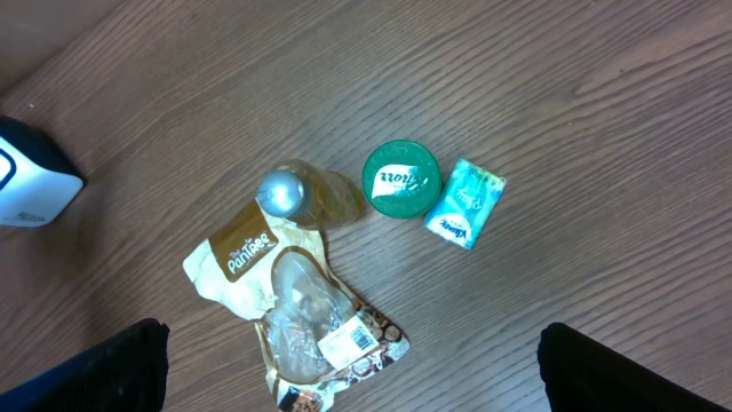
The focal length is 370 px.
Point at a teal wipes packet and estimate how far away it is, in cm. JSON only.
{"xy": [455, 219], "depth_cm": 35.2}
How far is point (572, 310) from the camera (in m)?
0.36
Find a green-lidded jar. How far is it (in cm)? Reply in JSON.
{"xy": [403, 179], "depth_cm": 29.9}
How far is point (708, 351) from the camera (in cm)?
33.6
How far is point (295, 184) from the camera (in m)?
0.24
